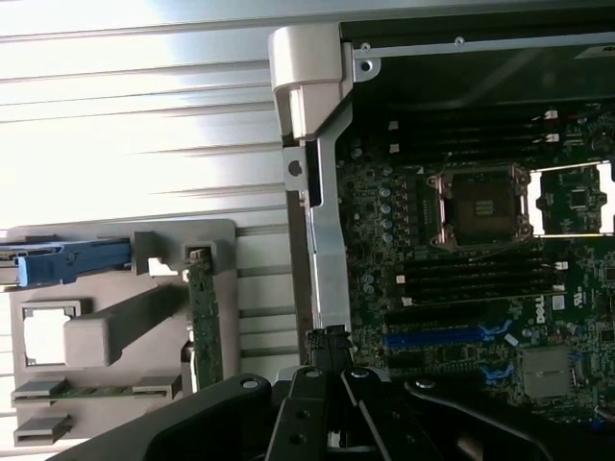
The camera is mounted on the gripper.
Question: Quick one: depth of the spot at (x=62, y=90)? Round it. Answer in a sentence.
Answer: In this image, the depth of the spot at (x=62, y=90) is roughly 36 centimeters.

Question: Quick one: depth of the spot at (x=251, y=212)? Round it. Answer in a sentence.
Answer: The image puts the spot at (x=251, y=212) at a depth of 37 centimeters.

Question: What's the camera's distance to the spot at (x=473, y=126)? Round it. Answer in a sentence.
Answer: The distance between the lens and the spot at (x=473, y=126) is 34 centimeters.

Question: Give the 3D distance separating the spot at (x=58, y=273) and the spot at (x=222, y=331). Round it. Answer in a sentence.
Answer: The direct distance between the spot at (x=58, y=273) and the spot at (x=222, y=331) works out to 17 centimeters.

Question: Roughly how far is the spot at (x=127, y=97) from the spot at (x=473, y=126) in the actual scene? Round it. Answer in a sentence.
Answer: The spot at (x=473, y=126) lies at a distance from the spot at (x=127, y=97) of about 33 centimeters.

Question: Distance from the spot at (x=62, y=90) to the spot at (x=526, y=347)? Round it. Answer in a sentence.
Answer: Measured point to point, the spot at (x=526, y=347) and the spot at (x=62, y=90) are 51 centimeters apart.

